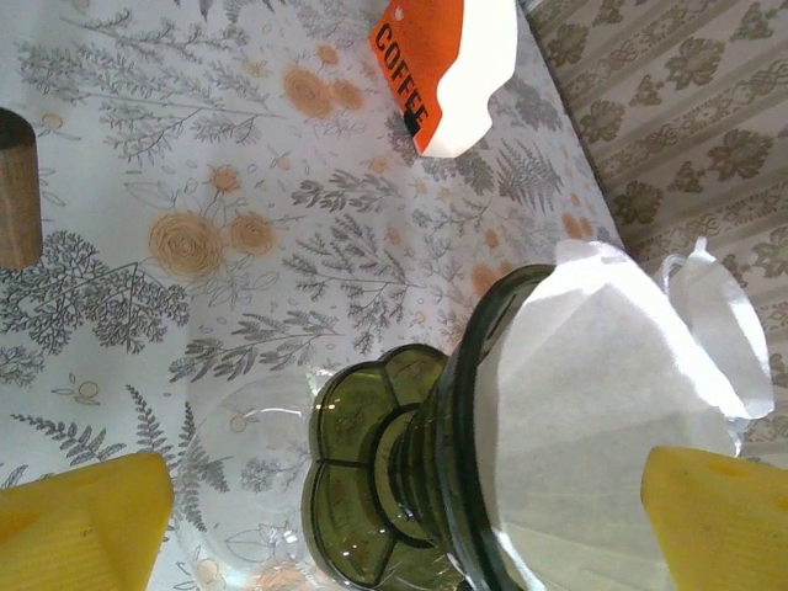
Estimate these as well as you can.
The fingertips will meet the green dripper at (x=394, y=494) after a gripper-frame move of 0 cm left, 6 cm down and 5 cm forward.
